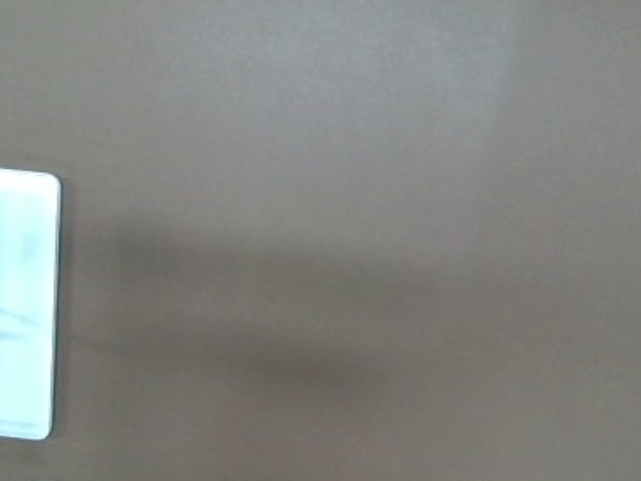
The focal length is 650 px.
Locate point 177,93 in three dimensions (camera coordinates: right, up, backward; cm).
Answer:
(-11.8, 12.1, -53.1)

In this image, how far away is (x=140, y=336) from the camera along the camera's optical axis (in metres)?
0.564

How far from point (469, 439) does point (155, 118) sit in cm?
39.5

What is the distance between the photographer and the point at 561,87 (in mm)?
541

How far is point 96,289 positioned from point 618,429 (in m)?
0.483

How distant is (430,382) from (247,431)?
0.557ft

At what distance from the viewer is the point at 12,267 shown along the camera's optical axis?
1.787 ft

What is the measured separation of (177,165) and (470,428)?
0.348m

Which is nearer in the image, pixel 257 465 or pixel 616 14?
pixel 616 14

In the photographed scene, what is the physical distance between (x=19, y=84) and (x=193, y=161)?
0.509 feet

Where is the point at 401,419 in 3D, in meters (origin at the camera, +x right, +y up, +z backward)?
(0.073, -0.161, -0.584)

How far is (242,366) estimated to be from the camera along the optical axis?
0.571 meters

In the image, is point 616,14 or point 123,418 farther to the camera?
point 123,418

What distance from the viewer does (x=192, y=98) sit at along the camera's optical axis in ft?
1.747

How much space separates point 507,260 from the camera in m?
0.563

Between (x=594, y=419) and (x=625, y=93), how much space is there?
0.944ft

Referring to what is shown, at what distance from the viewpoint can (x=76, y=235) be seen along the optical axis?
0.547 metres

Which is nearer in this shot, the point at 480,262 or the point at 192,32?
the point at 192,32

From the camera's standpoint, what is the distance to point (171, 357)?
568 mm

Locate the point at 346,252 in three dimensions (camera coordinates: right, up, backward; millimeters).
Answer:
(22, -10, -557)

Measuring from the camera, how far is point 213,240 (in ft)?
1.810
